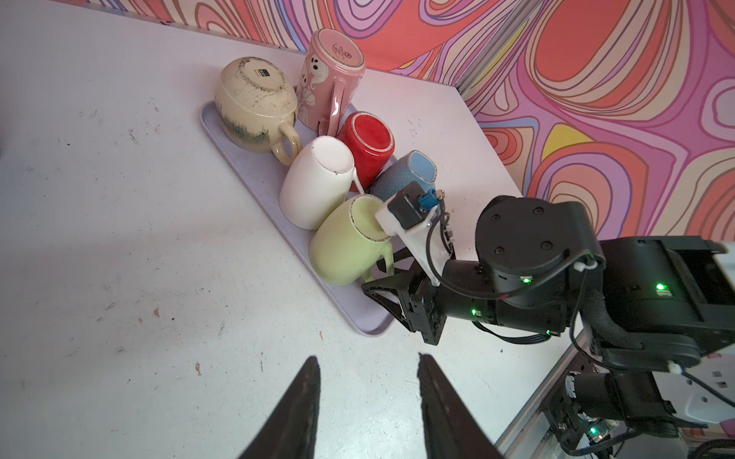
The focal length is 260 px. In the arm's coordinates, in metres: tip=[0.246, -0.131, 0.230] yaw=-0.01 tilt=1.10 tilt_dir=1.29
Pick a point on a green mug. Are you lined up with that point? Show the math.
Green mug: at (344, 246)
Going straight down, the gripper lands at: (265, 391)
Error right in the picture ≈ 0.044 m
Error up in the picture ≈ 0.125 m
Picture right, in the arm's axes = (cos(yaw), sin(yaw)) = (cos(-0.01), sin(-0.01)) = (1.000, -0.010)
Picture up, in the arm's axes = (-sin(yaw), cos(yaw)) = (0.010, 1.000)
Move = error right × picture right + error up × picture up = 0.044 × (1.000, -0.010) + 0.125 × (0.010, 1.000) = (0.045, 0.125) m
Goal = tip + move = (0.246, -0.131) + (0.045, 0.125) = (0.291, -0.006) m
Length of the move = √(0.045² + 0.125²) = 0.133 m
Lined up (within 0.02 m)? 0.133 ≥ 0.02, so no
